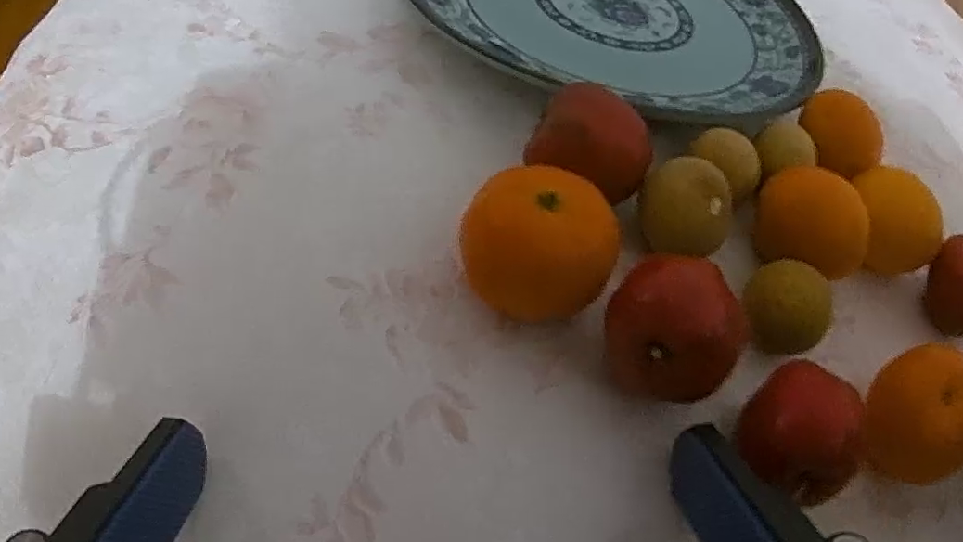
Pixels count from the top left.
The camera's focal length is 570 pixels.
Operator: Left or right: which direction should I push the red fruit at x=672, y=326 to widen its gap from the photo's centre line?
Robot: Right.
Operator: A scanner reads this picture one horizontal line at a time, beginning with the bottom line. Which of the red fruit at x=672, y=326 or the large orange at x=538, y=238 does it reach first?
Robot: The red fruit.
